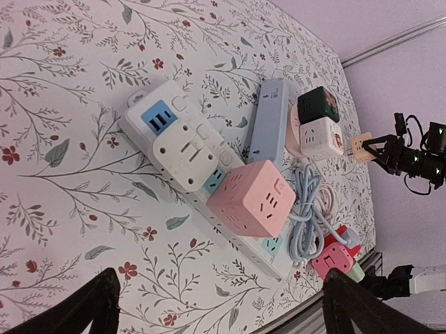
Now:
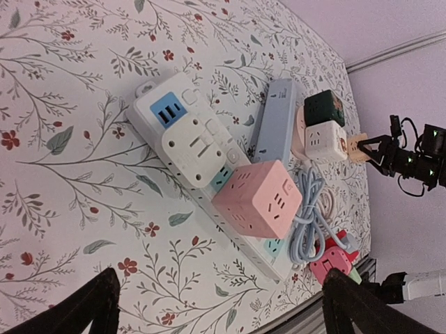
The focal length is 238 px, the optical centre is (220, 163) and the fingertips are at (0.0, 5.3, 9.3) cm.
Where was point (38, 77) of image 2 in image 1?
[33, 94]
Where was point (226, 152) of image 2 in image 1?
[218, 155]
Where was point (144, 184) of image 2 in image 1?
[140, 190]
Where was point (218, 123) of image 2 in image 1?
[209, 127]
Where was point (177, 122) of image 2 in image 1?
[167, 129]
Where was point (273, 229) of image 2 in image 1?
[266, 228]
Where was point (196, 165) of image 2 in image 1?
[188, 169]
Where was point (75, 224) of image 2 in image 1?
[76, 231]
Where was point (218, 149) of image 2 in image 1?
[209, 153]
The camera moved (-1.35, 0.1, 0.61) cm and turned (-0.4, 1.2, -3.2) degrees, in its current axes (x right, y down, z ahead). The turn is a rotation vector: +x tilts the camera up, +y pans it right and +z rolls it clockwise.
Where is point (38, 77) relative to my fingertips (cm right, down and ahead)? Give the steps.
Match in image 1: (33, 94)
Lens distortion: too large to triangulate
Depth by eye ~ 17.3 cm
Right of the camera ~ -17.6 cm
Down from the camera ~ -8.4 cm
Offset = (right, down, depth) - fingertips = (-17.6, -8.4, 17.3) - (0.0, 5.3, 9.3) = (-17.6, -13.7, 8.0) cm
Would closing now pinch that exact spot? no
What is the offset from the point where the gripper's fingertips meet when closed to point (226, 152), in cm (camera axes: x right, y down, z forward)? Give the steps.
Match in image 1: (218, 155)
Lens distortion: small
Corrected for the turn = (218, 155) rotated by (0.4, -1.2, 3.2) degrees = (214, 153)
Shift in x = 214 - 226 = -12 px
Pixels from centre = 214 - 220 = -6 px
Depth = (focal length * move right - pixels from centre * move ahead) / shift = (238 * (-1.35) - (-6) * 0.61) / (-12) = (-321.3 - (-3.66)) / (-12) = -317.64 / (-12) = 26.5 cm
Right of the camera = (x - centre x) * depth / focal length = (226 - 220) * 26.5 / 238 = 0.7 cm
Down from the camera = (y - centre y) * depth / focal length = (152 - 163) * 26.5 / 238 = -1.2 cm
Offset = (right, down, depth) - fingertips = (0.7, -1.2, 26.5) - (0.0, 5.3, 9.3) = (0.7, -6.5, 17.2) cm
Would closing now pinch that exact spot? no
